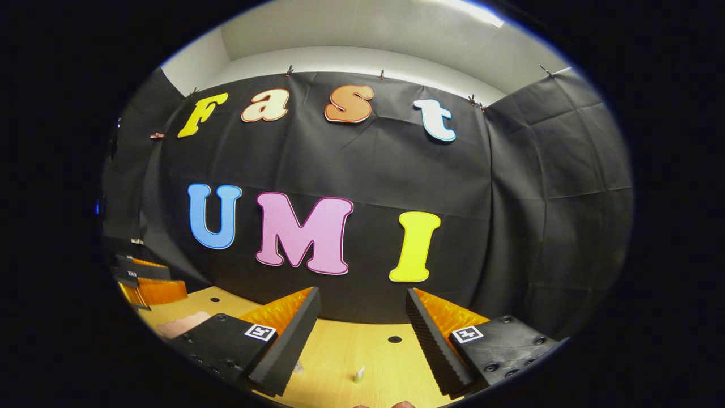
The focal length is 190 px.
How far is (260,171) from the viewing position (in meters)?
0.59

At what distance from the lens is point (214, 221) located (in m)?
0.55

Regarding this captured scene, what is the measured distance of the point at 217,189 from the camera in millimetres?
556

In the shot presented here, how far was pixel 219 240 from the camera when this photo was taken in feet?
1.83

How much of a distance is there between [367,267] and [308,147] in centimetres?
53.8

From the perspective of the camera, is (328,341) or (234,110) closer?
(328,341)

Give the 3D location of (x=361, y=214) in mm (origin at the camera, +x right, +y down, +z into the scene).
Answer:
(-9, 22, 610)

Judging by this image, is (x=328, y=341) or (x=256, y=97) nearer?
(x=328, y=341)

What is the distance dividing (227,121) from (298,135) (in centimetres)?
40.2

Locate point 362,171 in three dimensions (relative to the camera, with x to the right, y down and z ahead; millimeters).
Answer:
(-6, -148, 621)

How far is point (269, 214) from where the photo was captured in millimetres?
588

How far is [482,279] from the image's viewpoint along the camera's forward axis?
622mm

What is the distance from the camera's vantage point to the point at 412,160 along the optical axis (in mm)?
638

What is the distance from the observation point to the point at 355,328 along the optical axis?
2.018ft

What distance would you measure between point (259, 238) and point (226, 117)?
663 mm

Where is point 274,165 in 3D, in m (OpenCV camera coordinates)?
(-0.334, -0.185, 0.599)

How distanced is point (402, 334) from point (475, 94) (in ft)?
5.02

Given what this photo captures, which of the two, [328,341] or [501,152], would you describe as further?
[501,152]

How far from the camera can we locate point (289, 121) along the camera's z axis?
60.7 centimetres

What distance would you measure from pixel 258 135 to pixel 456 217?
2.899ft

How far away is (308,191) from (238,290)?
64.5 centimetres
